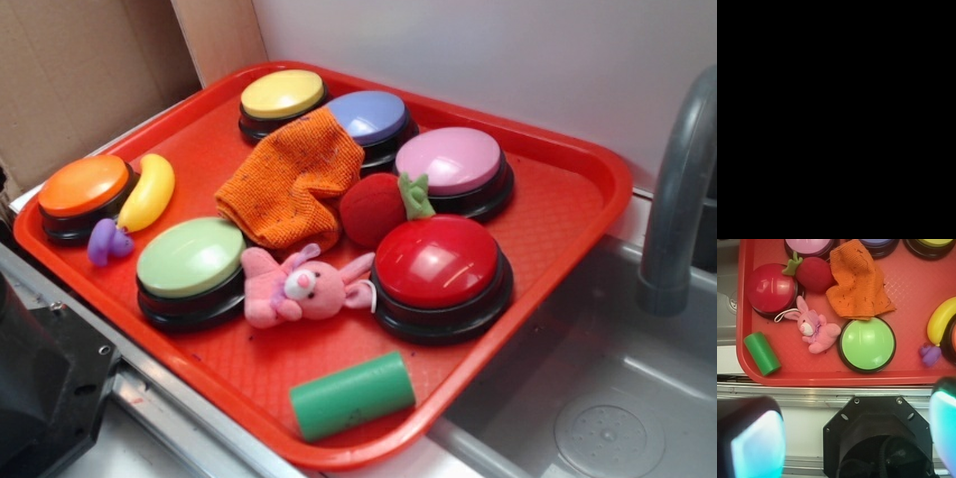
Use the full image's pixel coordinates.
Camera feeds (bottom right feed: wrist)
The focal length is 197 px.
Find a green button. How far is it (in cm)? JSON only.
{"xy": [867, 344], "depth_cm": 26.1}
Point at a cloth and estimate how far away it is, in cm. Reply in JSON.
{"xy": [858, 282], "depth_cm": 25.4}
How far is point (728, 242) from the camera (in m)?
0.314
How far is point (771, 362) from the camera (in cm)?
27.1
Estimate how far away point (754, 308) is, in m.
0.280
